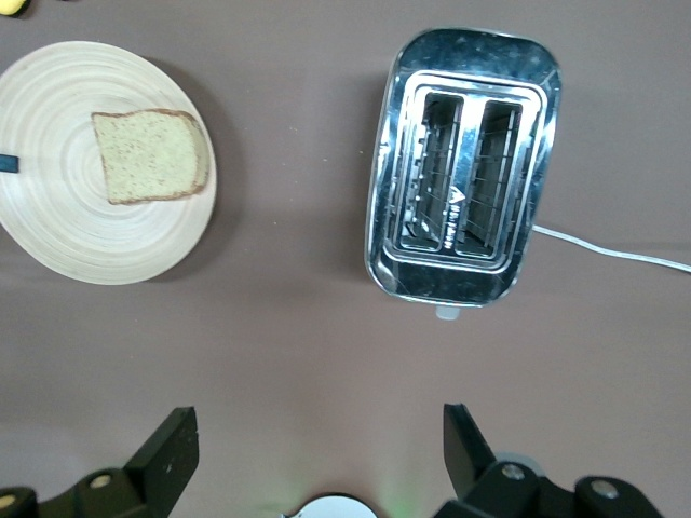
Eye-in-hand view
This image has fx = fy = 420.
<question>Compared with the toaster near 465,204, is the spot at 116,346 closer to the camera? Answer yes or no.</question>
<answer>No.</answer>
